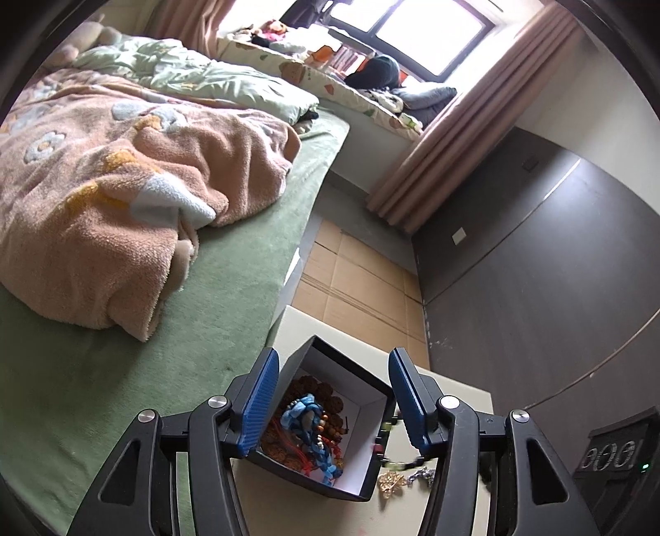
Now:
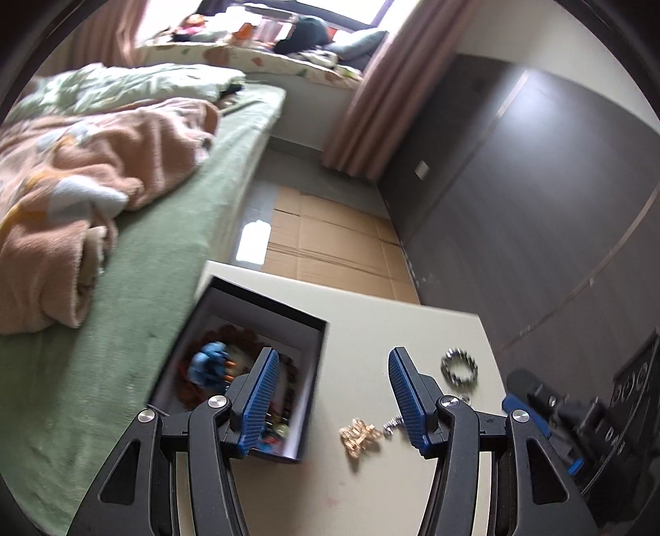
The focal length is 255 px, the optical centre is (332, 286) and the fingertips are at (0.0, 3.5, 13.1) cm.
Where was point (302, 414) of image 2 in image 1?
[366, 466]
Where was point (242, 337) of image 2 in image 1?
[320, 389]
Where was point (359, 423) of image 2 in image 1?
[392, 473]
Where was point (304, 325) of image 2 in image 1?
[373, 387]
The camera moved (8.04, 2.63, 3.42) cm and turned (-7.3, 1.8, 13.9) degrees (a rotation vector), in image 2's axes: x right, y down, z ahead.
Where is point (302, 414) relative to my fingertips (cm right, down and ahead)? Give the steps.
Same point in image 1: (366, 466)
Lens distortion: too large to triangulate
Estimated depth ≈ 16.3 cm
Right of the camera ≈ -2.1 cm
Down from the camera ≈ 9.1 cm
From the fingertips = (right, down, depth) − fingertips = (-2.1, 9.1, 16.3) − (0.0, 3.5, 13.1) = (-2.1, 5.6, 3.2) cm
Is that point where the fingertips would close? no
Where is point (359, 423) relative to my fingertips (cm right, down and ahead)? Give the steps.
Same point in image 1: (392, 473)
Lens distortion: too large to triangulate
Estimated depth ≈ 21.9 cm
Right of the camera ≈ 2.6 cm
Down from the camera ≈ 13.2 cm
From the fingertips = (right, down, depth) − fingertips = (2.6, 13.2, 21.9) − (0.0, 3.5, 13.1) = (2.6, 9.7, 8.8) cm
Is that point where the fingertips would close? no
